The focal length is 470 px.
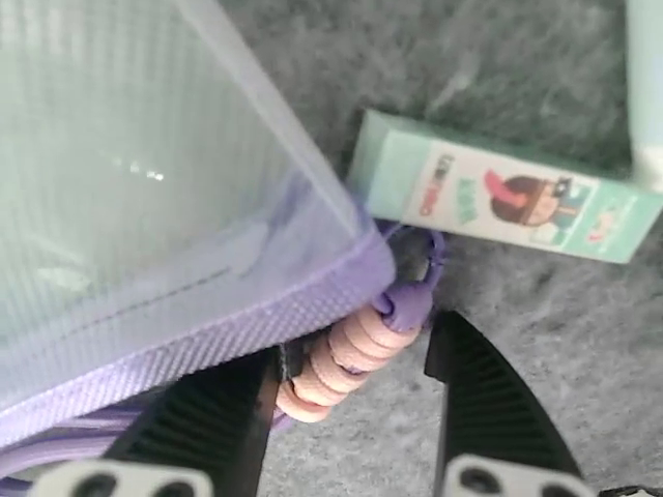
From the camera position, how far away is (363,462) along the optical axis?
0.15m

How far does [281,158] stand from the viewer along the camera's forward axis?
0.10 metres

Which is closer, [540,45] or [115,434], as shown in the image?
[540,45]

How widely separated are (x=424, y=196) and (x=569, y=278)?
58 mm

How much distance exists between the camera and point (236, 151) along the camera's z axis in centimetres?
9.3

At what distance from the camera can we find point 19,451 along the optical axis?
125mm

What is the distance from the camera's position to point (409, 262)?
0.11 metres

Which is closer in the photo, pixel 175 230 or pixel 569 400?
pixel 175 230

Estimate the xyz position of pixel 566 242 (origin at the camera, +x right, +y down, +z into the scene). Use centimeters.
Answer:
(4.6, -0.1, 9.6)

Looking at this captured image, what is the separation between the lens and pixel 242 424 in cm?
9.1

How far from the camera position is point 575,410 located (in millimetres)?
156

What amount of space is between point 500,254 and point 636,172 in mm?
33

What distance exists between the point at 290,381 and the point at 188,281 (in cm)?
3.9

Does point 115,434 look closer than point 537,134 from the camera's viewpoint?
No

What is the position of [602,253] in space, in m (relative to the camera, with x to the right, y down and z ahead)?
(0.055, 0.001, 0.099)

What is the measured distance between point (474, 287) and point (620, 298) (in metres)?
0.04

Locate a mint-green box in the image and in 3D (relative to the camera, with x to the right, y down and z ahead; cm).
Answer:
[497,202], at (3.0, -0.9, 9.0)

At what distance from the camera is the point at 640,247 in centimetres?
12.1
